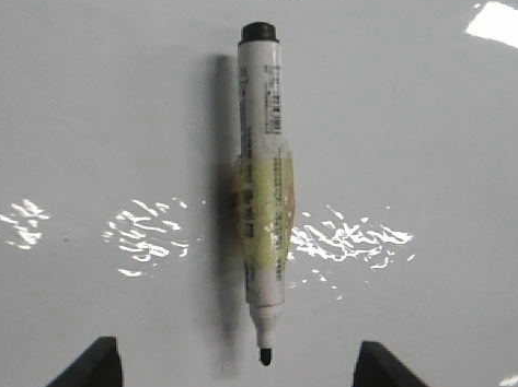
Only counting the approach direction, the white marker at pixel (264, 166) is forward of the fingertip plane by 9.7 centimetres.
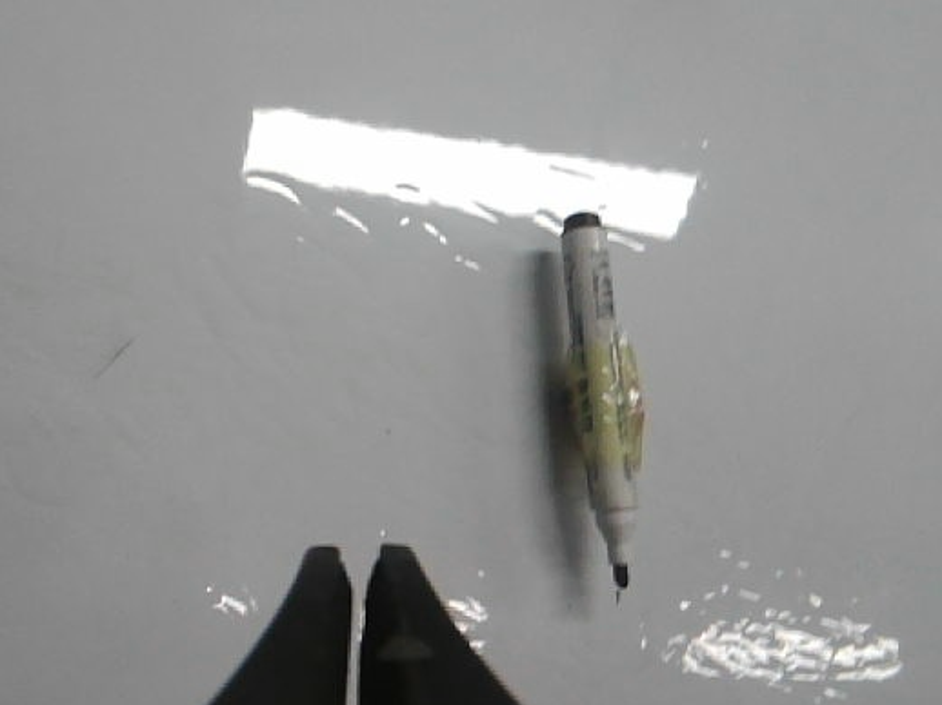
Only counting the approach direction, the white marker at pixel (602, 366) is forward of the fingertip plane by 18.2 centimetres.
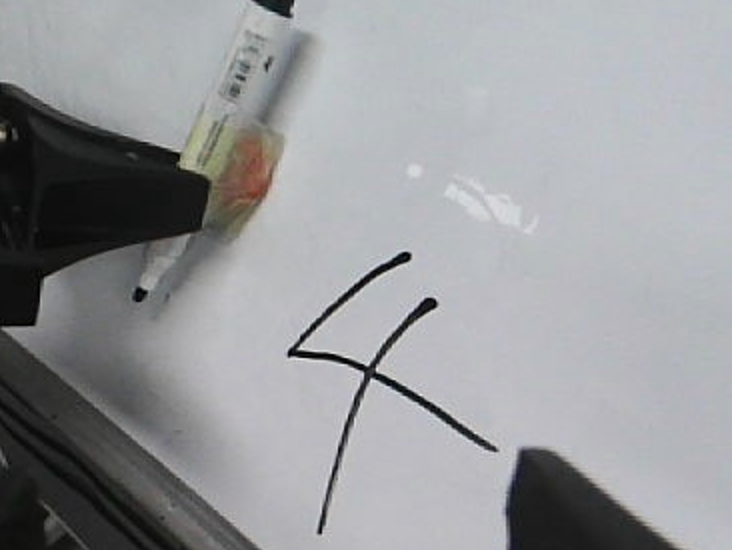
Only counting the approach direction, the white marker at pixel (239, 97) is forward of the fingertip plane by 25.6 centimetres.
